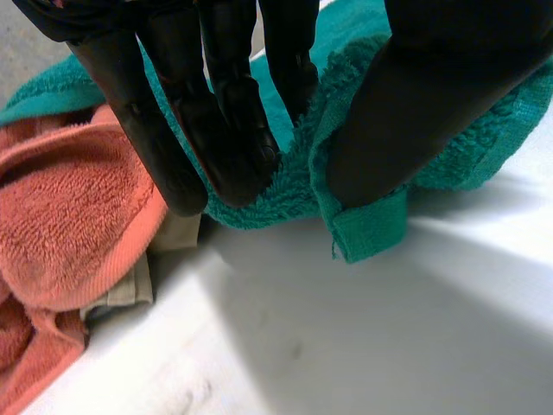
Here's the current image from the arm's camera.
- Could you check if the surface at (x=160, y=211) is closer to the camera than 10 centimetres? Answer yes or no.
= No.
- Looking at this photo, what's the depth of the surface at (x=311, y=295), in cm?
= 13
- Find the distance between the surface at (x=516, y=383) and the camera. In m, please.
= 0.08
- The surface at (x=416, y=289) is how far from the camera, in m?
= 0.11
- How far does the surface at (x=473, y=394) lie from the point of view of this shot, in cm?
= 8
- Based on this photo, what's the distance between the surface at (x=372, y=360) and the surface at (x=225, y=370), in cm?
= 6
